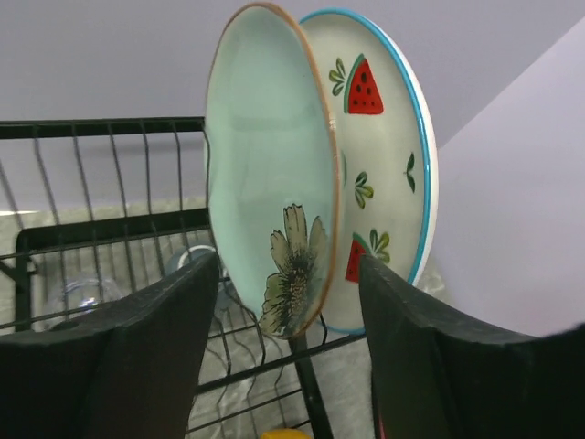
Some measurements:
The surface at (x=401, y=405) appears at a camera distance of 86 millimetres.
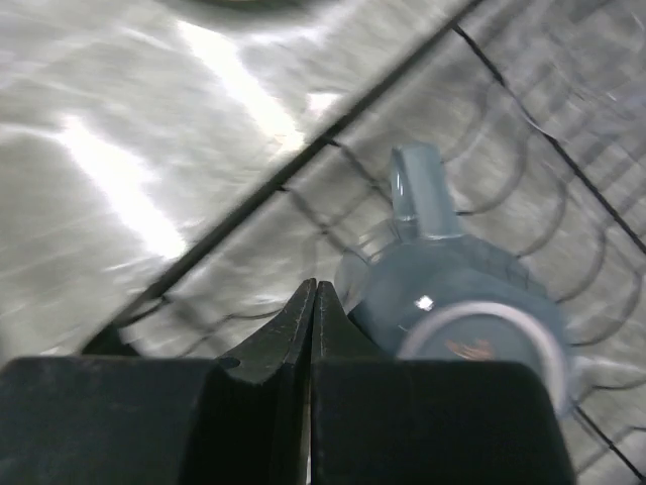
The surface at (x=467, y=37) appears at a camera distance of 237 millimetres.
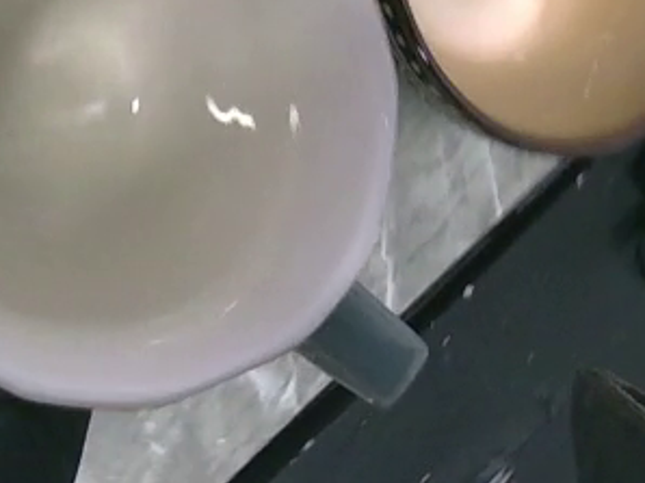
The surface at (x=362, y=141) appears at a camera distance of 128 millimetres.
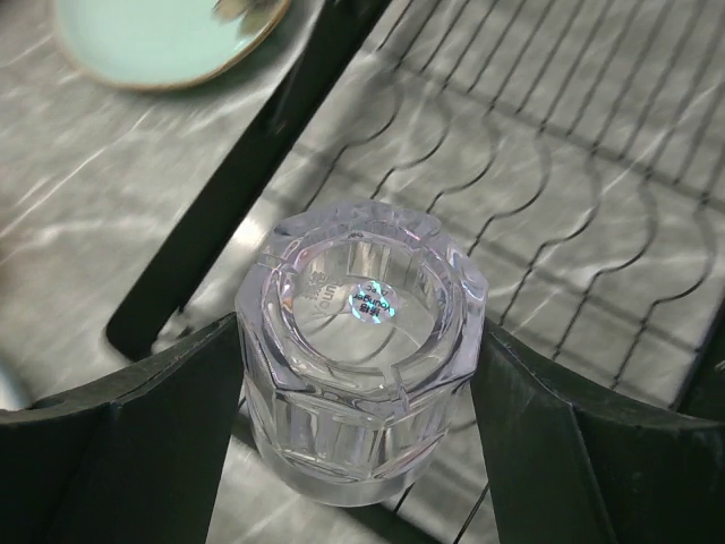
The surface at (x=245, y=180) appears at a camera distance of 270 millimetres.
